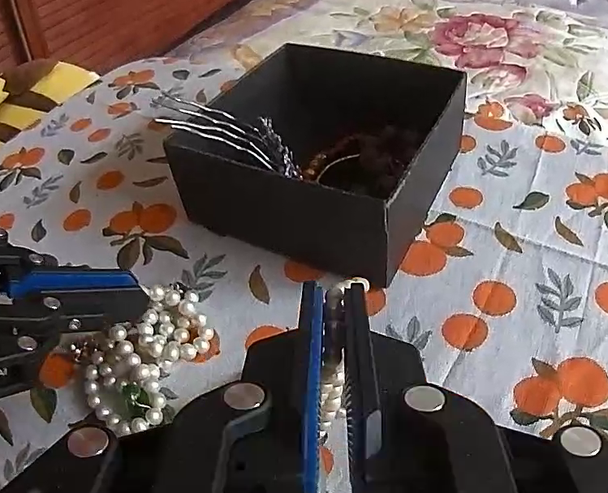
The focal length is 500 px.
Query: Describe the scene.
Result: Black gripper jaws with blue parts hold a strand of pale beads in front of an open black box. The box has silvery prongs sticking over its edge and some dark items inside, and more white beads lie in a heap to the left. Everything rests on a patterned cloth, with a floral fabric behind and something yellow and dark striped at the far left.
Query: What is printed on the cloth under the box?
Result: Orange fruits and leaves
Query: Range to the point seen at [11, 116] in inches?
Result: 22.5 inches
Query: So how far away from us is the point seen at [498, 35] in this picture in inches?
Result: 40.3 inches
